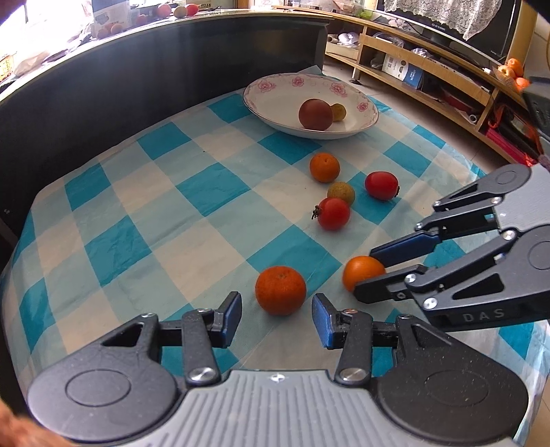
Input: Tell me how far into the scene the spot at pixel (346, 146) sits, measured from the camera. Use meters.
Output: 0.300 m
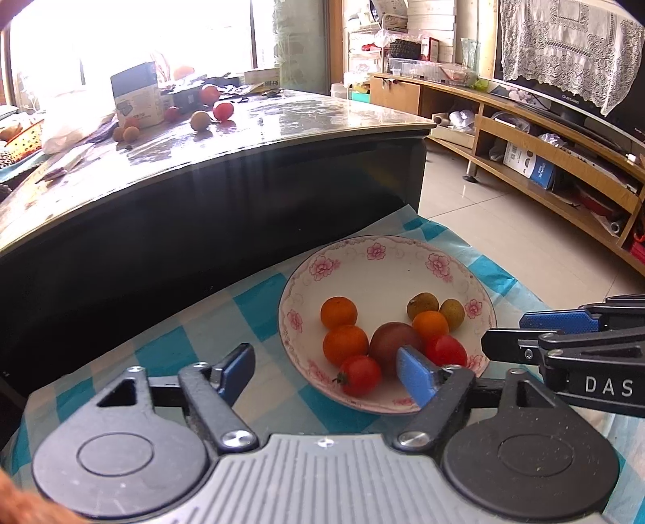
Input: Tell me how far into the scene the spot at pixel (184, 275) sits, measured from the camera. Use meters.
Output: 0.265 m
